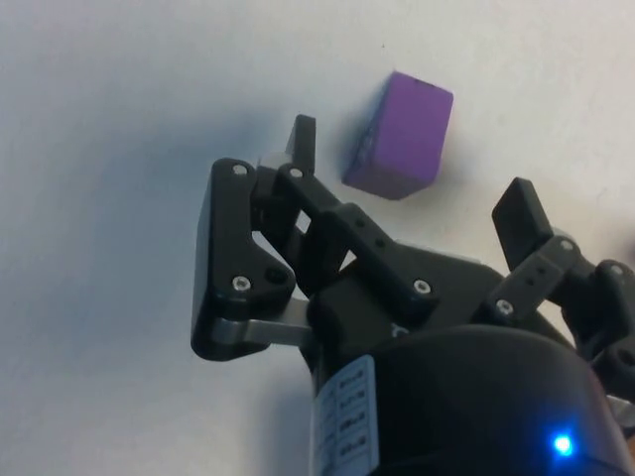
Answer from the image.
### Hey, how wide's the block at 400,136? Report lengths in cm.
Roughly 3.5 cm.

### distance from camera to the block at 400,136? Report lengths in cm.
Roughly 25.5 cm.

